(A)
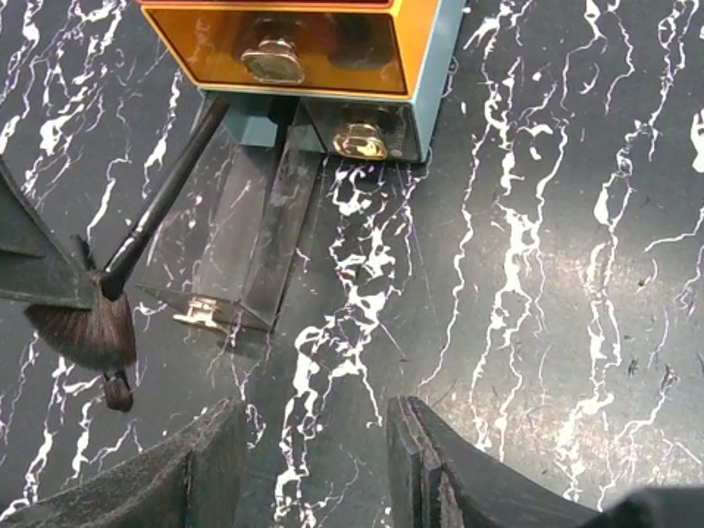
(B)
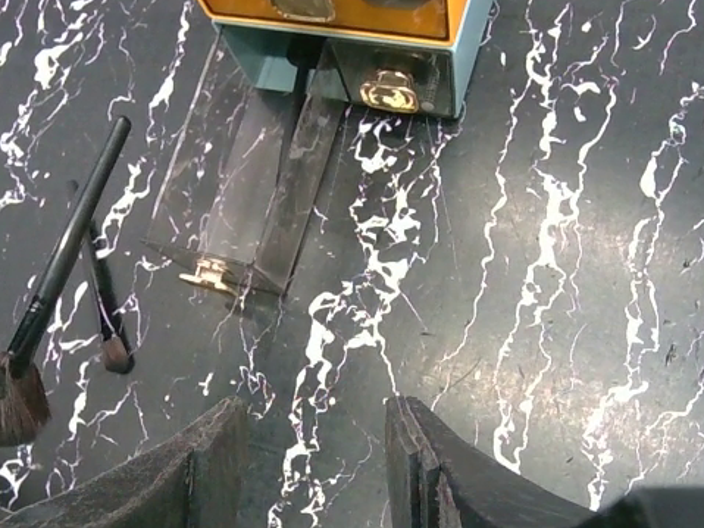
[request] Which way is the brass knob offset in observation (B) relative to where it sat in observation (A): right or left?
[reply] Right
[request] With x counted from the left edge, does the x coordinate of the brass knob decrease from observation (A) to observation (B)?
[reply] No
